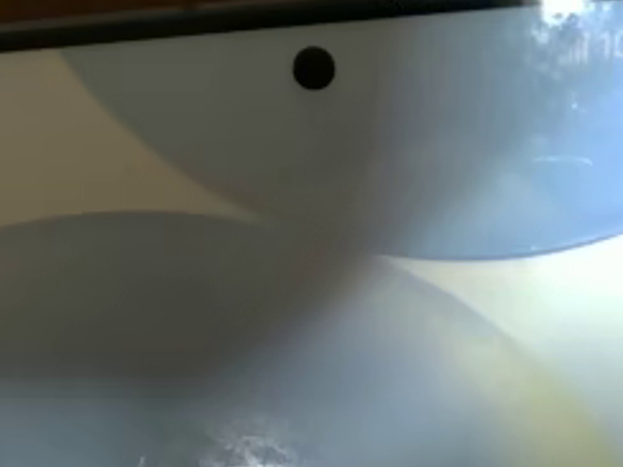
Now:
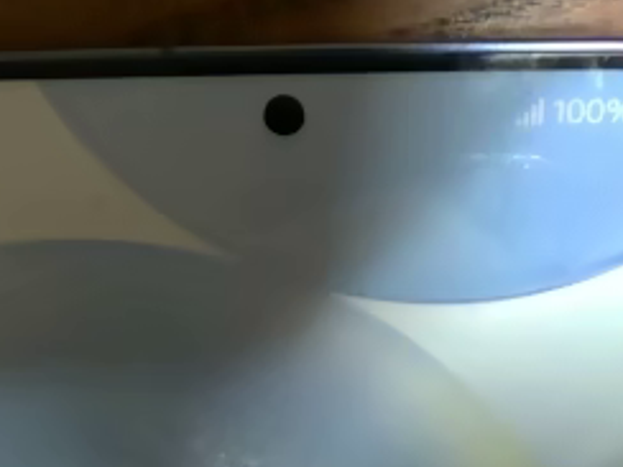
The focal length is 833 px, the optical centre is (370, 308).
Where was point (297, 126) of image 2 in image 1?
moved
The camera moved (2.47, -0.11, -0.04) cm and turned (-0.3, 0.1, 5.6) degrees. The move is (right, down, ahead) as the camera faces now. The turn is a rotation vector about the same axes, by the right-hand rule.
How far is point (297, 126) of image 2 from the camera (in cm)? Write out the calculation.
In image 1: it moved, so can't triangulate
Estimated depth ~ 7.2 cm
